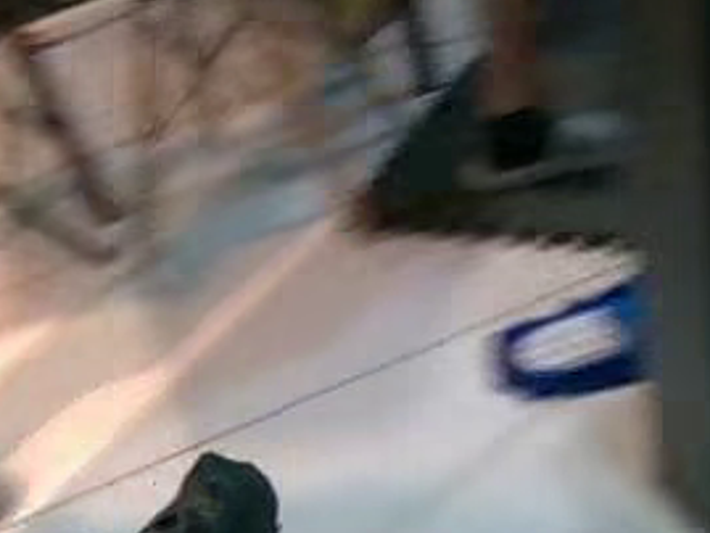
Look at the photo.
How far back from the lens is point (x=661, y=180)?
79 centimeters
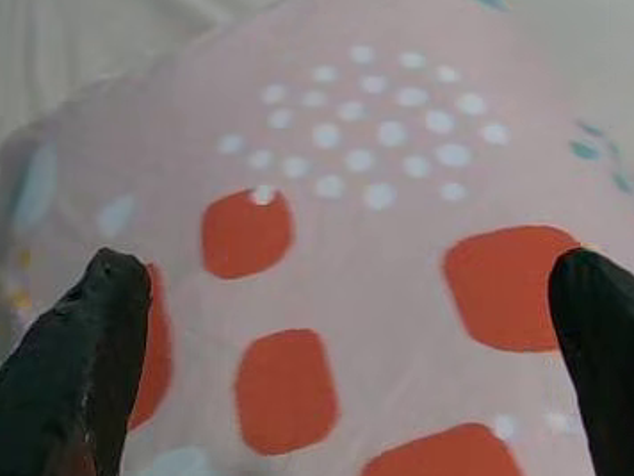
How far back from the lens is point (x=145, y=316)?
10 centimeters
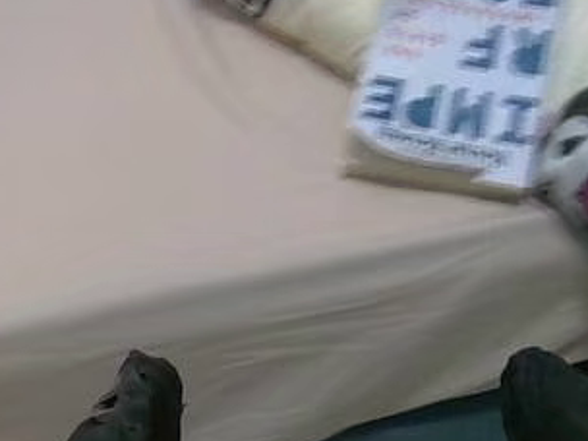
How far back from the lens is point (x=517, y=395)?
10 centimeters
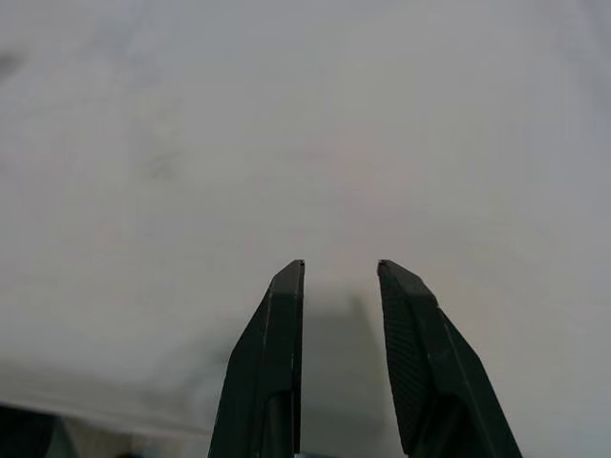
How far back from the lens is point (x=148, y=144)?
22 centimeters
